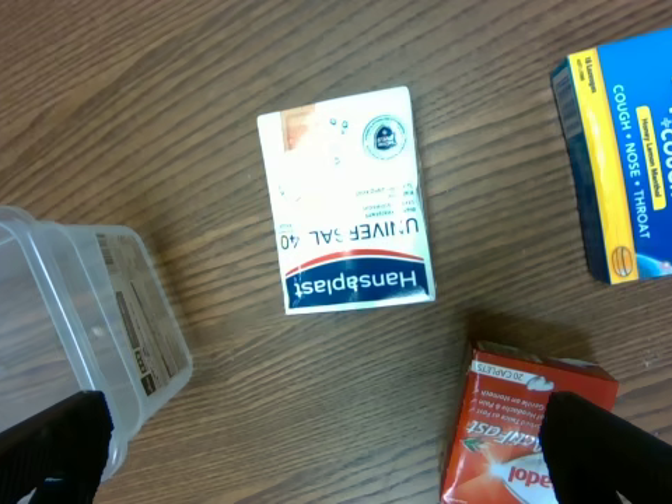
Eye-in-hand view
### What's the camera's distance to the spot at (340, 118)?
I'd say 22.8 centimeters.

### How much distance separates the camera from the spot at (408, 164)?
Roughly 22.2 centimeters.

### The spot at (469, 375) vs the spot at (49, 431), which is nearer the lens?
Closer: the spot at (49, 431)

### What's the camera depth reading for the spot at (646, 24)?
Maybe 23.4 centimeters.

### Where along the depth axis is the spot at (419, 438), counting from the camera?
The camera is 27.4 centimeters from the spot at (419, 438).

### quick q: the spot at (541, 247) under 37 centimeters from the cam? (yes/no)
Yes

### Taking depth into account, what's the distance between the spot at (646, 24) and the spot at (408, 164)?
Just about 14.3 centimeters.

